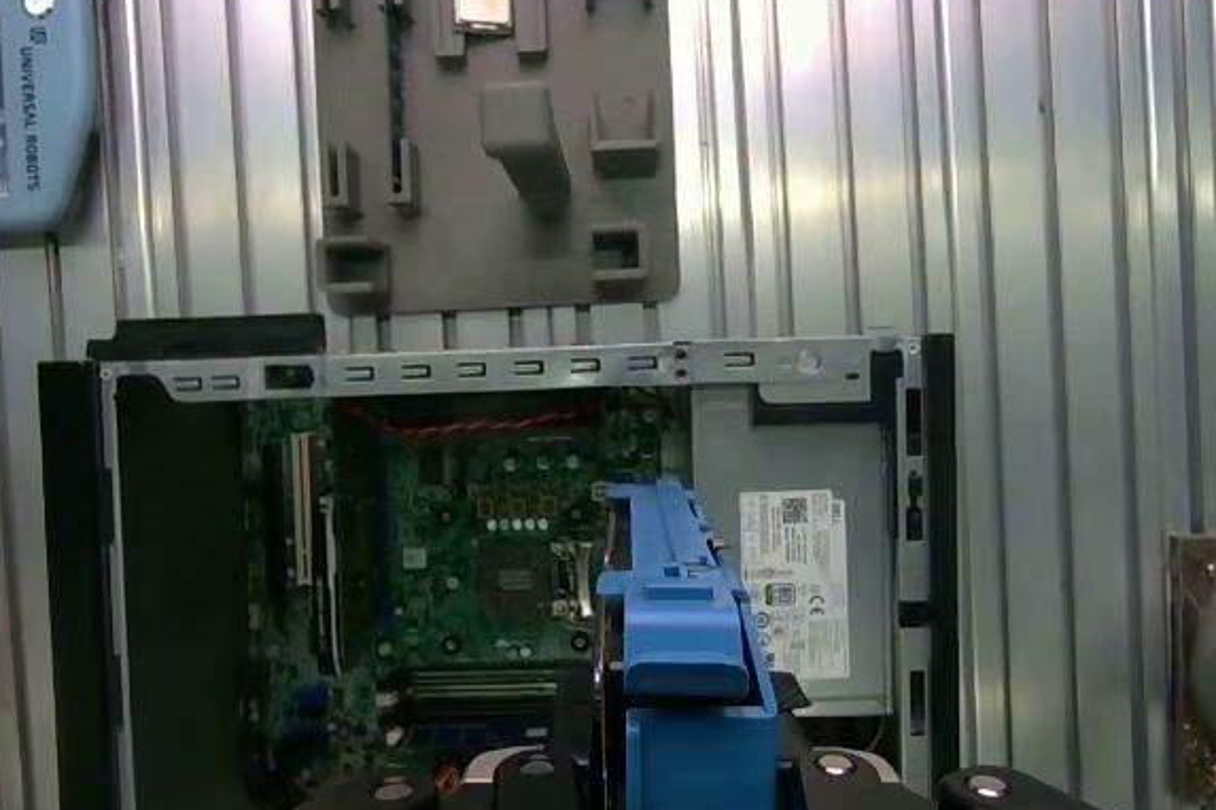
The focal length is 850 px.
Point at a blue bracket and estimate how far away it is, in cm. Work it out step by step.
Position in the image: (695, 673)
Endpoints: (624, 692), (768, 677)
Size in pixels = sqrt((768 - 624)^2 + (692 - 677)^2) = 145 px
Actual size: about 2.2 cm
Distance from the camera = focal length * actual size / size in pixels = 850 * 2.2 / 145 = 12.9 cm
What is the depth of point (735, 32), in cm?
49.7
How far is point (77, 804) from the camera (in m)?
0.333
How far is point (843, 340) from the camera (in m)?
0.326
